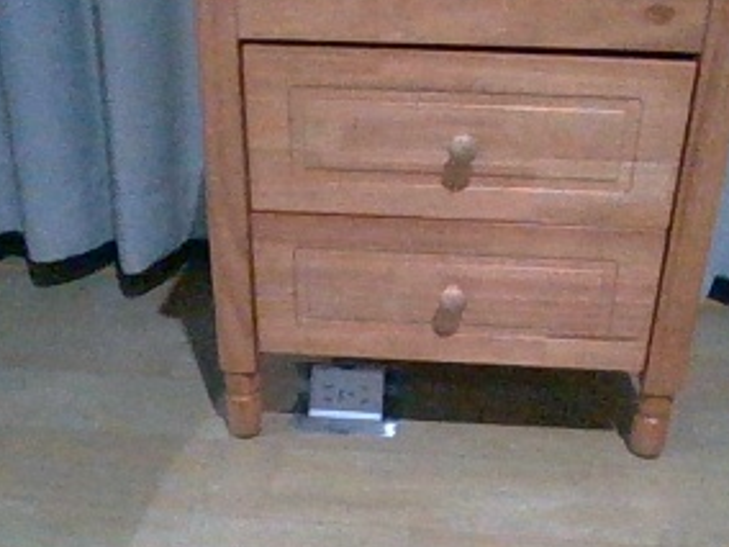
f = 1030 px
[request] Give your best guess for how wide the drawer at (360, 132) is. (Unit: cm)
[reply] 13.9 centimetres
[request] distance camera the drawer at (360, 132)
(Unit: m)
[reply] 0.866 metres
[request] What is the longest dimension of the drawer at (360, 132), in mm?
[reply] 364 millimetres
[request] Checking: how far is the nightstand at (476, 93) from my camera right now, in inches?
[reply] 33.1 inches
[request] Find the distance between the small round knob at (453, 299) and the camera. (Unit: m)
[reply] 0.936 metres
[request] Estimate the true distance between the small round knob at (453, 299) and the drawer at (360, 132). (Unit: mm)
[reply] 171 millimetres
